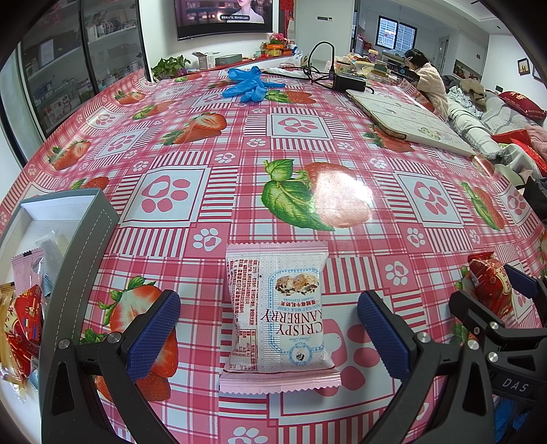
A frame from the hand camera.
I'd like to know which is nearer the camera: pixel (x=182, y=66) or pixel (x=198, y=360).
pixel (x=198, y=360)
distance camera pixel (x=307, y=121)
[m] Round it. Just the number.
0.24
Of pixel (x=207, y=336) and pixel (x=271, y=368), which is a longer way from the camera?
pixel (x=207, y=336)
In the actual world, pixel (x=198, y=360) is how far from pixel (x=387, y=337), in m? Round it. Just the number.
0.09
